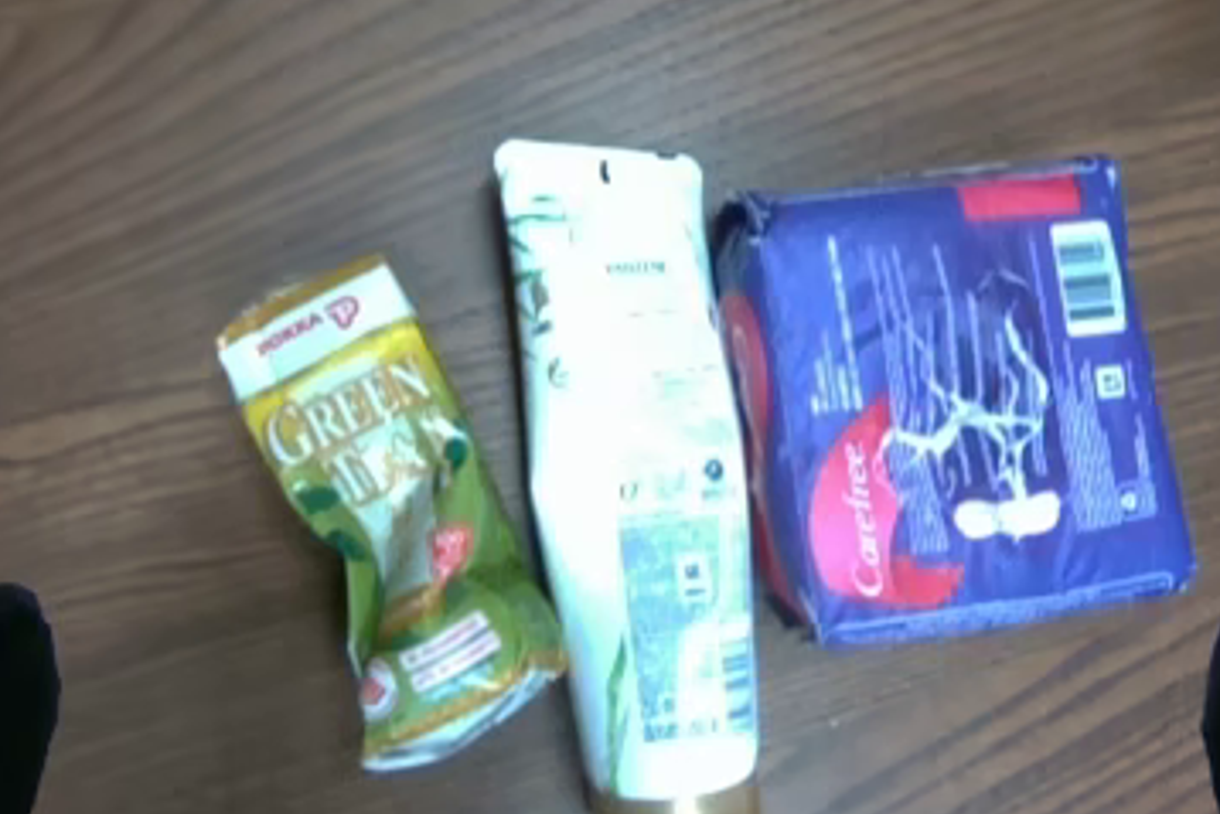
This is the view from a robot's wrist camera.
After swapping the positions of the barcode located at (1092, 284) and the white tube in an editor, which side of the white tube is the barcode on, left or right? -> left
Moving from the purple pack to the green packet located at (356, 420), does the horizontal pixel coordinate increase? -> no
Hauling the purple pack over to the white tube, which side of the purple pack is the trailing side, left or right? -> right
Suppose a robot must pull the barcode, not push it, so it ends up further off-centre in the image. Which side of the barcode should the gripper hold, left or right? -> right
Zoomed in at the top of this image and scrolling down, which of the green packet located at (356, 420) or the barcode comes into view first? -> the barcode
